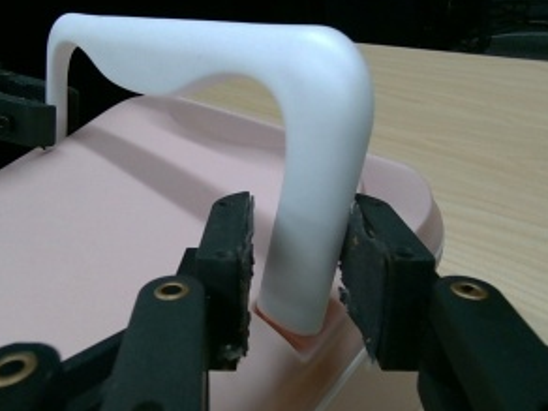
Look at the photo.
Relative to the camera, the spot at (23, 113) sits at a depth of 20 cm.
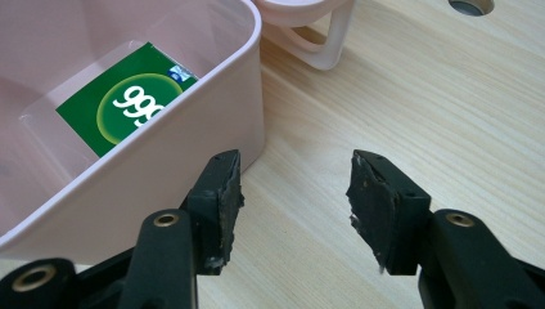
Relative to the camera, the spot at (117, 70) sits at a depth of 18 cm.
